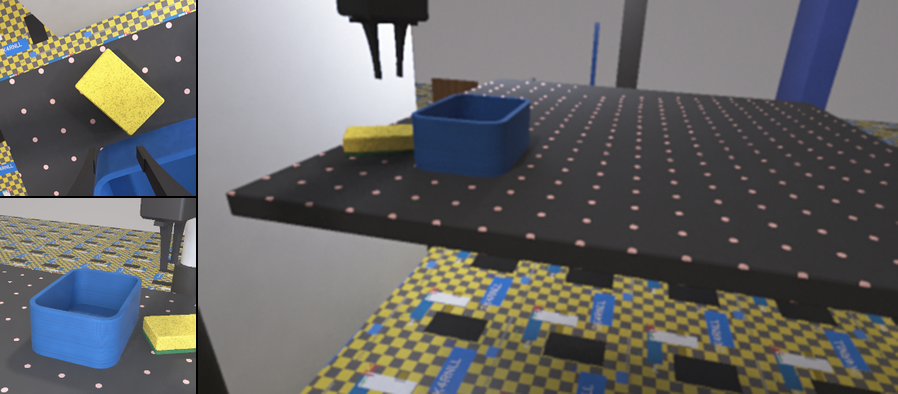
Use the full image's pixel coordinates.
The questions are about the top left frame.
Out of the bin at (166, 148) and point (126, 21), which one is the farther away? Point (126, 21) is further away.
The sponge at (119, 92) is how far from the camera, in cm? Close to 18.6 centimetres.
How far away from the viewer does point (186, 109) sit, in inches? I'd estimate 8.4 inches.
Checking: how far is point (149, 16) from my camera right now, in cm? It's 85.6 centimetres away.
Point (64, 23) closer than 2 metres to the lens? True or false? true
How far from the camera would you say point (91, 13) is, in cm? It's 74.1 centimetres away.
